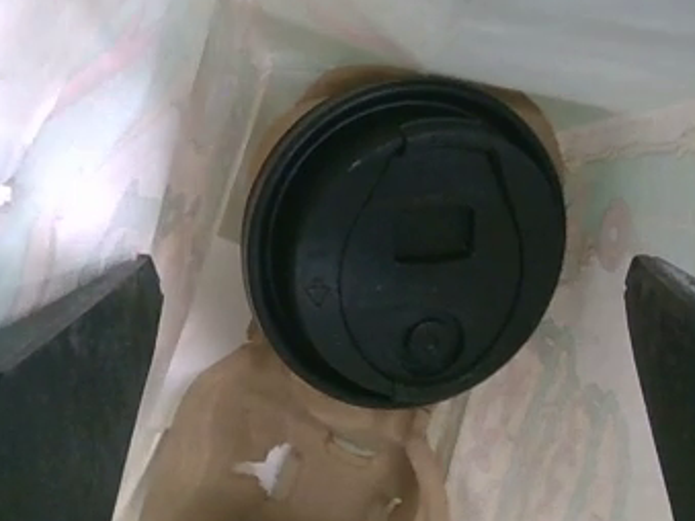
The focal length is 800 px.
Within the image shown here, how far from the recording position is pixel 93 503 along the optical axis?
124 mm

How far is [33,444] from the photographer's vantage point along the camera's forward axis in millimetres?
104

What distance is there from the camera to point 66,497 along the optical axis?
0.115 m

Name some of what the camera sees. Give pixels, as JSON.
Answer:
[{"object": "takeout coffee", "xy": [404, 241]}]

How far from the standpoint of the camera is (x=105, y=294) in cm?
12.8

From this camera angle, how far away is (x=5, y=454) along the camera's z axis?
9.7 cm

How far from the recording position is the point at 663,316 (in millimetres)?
129

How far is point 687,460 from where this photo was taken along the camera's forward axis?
12.1 centimetres

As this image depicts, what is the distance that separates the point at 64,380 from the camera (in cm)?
11.3
